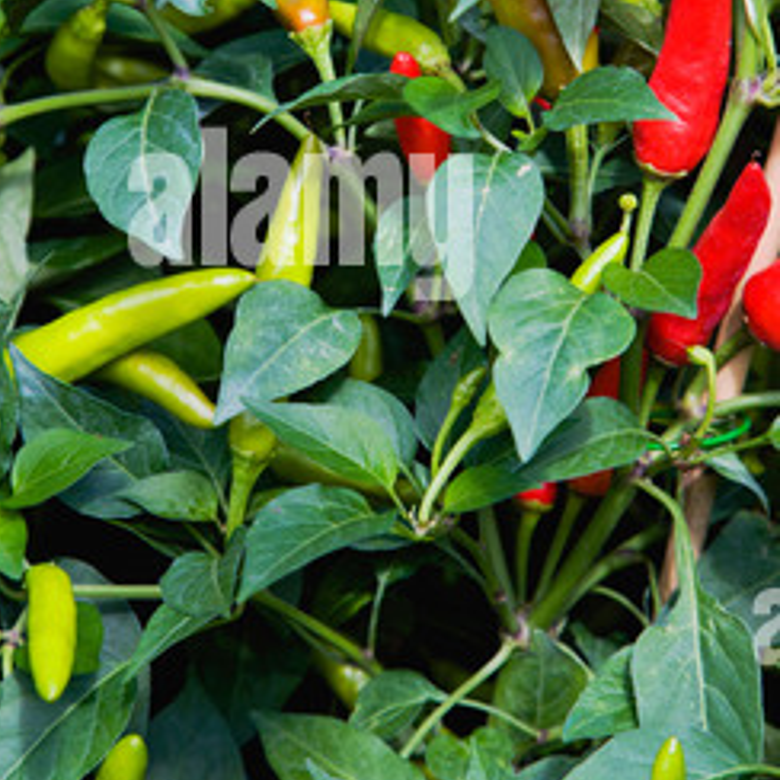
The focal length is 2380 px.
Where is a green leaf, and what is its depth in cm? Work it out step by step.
Pixel: (484, 225)
Endpoints: (477, 340), (493, 155)
Apparent span = √((493 - 477)² + (340 - 155)²) = 186 px
Real span ≈ 3.2 cm
Depth = focal length · real span / apparent span = 2380 · 3.2 / 186 = 40.9 cm
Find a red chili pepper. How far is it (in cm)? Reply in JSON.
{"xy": [692, 49], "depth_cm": 42.5}
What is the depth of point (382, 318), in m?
0.488
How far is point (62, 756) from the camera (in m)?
0.437
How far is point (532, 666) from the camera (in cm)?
44.8
